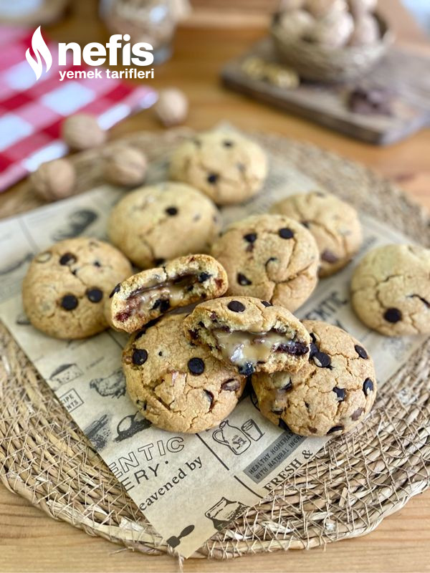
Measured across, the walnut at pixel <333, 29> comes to 0.030 m.
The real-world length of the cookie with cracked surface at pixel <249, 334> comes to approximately 0.080 m.
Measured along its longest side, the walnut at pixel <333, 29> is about 0.043 m.
